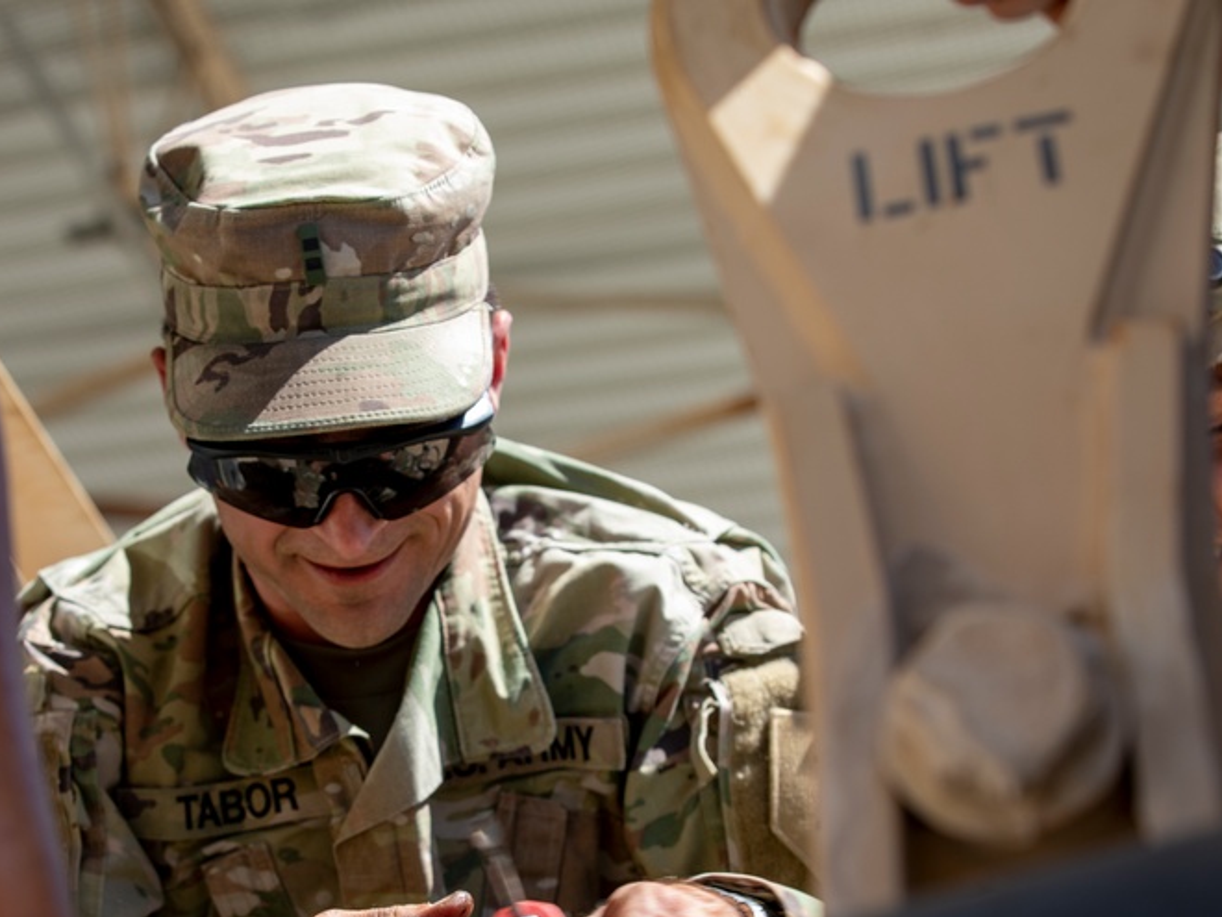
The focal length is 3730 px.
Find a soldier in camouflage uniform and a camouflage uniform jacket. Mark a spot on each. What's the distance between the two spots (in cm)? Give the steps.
Soldier in camouflage uniform: at (393, 634), depth ≈ 200.4 cm
Camouflage uniform jacket: at (461, 749), depth ≈ 200.0 cm
Difference in the image plane ≈ 7.2 cm
Depth difference = 200.4 − 200.0 = 0.4 cm
Total distance = √(difference in the image plane² + depth difference²) = √(7.2² + 0.4²) = 7.2 cm
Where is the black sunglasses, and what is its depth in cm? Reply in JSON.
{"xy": [343, 471], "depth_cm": 189.1}
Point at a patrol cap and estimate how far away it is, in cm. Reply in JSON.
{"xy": [323, 262], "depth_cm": 191.2}
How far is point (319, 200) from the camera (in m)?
1.90
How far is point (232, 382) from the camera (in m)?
1.91
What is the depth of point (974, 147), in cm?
123.3
